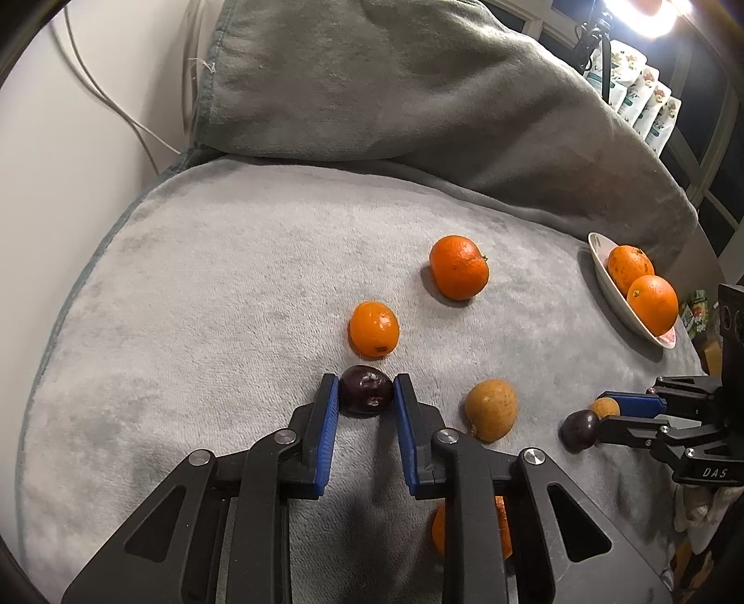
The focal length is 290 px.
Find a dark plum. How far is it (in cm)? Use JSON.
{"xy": [365, 388], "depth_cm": 11.4}
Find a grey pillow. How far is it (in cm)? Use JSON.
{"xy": [395, 83], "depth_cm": 19.3}
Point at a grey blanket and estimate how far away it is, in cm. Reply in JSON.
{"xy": [209, 278], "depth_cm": 14.5}
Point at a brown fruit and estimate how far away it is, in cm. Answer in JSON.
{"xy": [491, 409], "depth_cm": 11.6}
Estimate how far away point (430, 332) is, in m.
0.158
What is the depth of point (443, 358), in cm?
14.8
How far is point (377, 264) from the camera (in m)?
0.181
